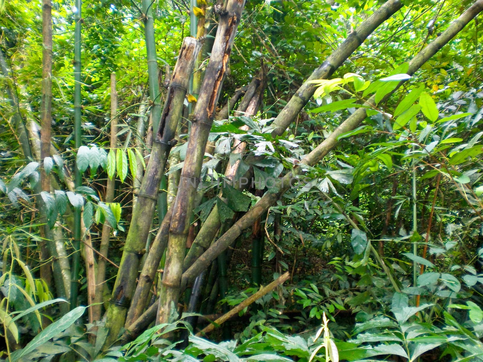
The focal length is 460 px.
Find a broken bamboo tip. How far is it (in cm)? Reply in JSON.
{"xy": [245, 303], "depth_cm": 352.4}
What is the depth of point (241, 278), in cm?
521.4
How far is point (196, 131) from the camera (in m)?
3.09
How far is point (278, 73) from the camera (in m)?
4.92
